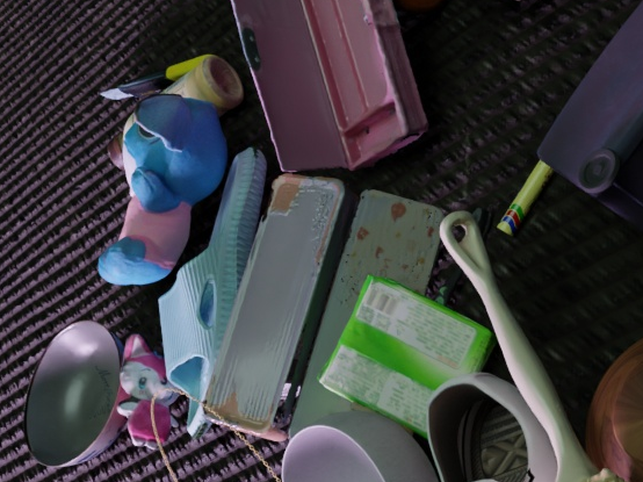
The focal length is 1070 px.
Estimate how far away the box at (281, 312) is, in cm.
84.7
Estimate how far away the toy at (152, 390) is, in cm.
97.7
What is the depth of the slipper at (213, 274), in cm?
94.8
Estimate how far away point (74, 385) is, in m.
1.02
